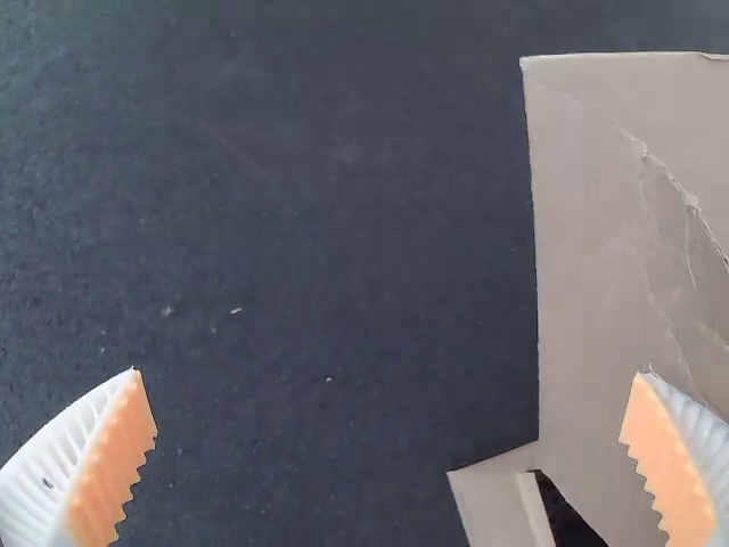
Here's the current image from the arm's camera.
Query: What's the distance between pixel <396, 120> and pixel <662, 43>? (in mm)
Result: My estimate is 223 millimeters.
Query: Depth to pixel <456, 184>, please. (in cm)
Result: Looks like 31.4 centimeters.
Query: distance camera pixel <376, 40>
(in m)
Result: Roughly 0.334 meters from the viewpoint.
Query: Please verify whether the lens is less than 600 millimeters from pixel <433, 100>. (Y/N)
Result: Y.
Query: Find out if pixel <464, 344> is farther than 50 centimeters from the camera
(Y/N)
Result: N.
